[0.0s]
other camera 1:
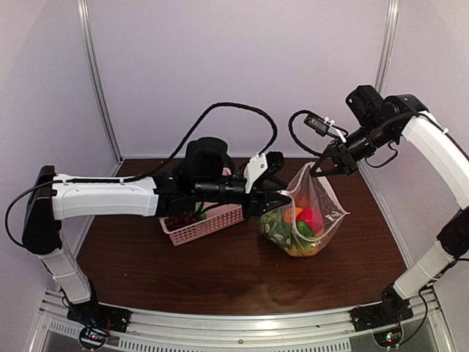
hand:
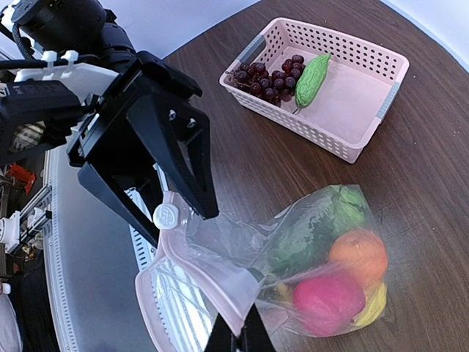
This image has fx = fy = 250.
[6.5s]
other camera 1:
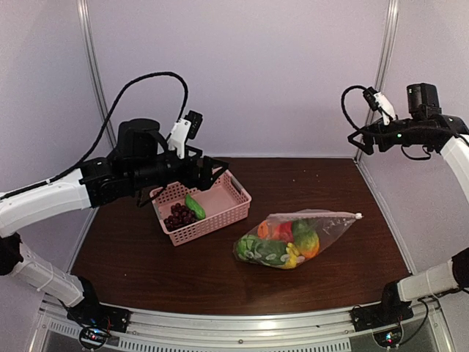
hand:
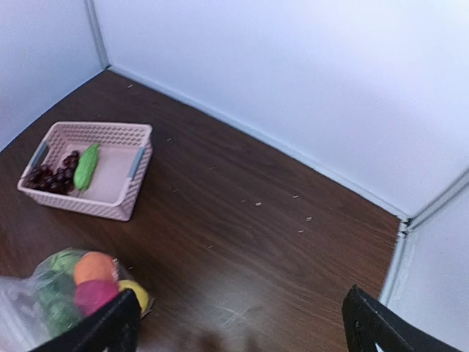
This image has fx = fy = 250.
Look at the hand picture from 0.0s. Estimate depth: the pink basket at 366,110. The pink basket at 366,110 sits about 40.7 centimeters away.
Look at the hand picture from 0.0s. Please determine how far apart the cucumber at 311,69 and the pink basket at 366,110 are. About 13.0 centimeters.
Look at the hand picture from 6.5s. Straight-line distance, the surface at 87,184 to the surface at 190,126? Around 30.5 centimeters.
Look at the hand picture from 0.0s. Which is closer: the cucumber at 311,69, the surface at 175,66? The cucumber at 311,69 sits closer.
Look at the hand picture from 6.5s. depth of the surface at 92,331 6.0 centimeters or so.
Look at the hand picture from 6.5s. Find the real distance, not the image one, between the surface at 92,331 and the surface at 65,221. Just about 53.3 centimeters.
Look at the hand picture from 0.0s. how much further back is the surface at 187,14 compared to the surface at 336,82 Approximately 18.2 centimeters.
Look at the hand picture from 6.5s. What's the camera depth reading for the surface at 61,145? I'd estimate 54.5 centimeters.
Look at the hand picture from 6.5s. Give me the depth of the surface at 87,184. 49.8 centimeters or so.
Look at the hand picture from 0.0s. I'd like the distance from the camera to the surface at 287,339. Approximately 33.6 centimeters.
